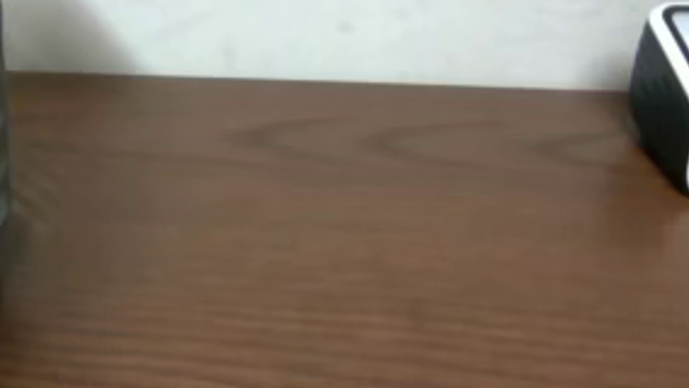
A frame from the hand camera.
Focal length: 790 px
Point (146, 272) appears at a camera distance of 39.6 centimeters.
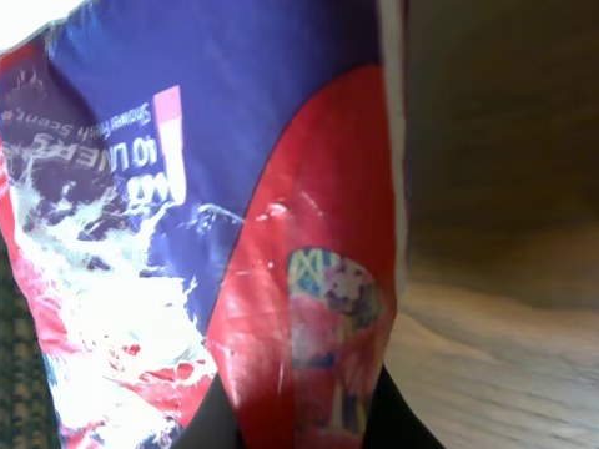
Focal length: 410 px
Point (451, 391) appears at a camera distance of 15.4 centimeters.
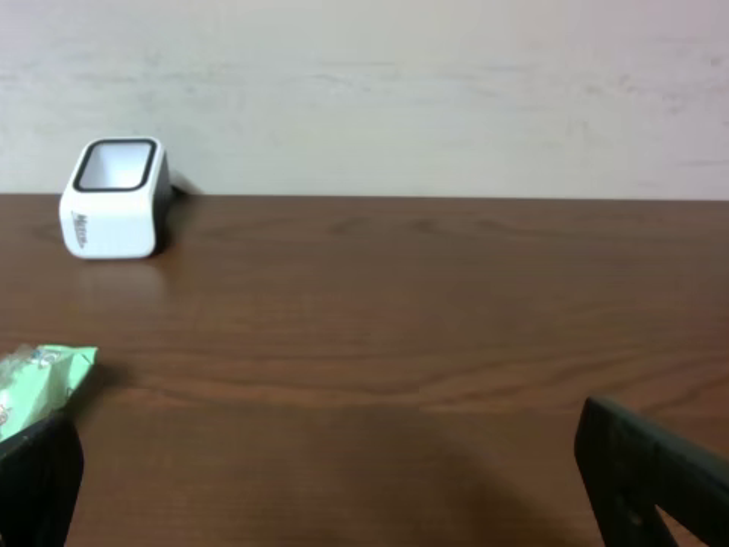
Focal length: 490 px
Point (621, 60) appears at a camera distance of 55.5 centimeters.
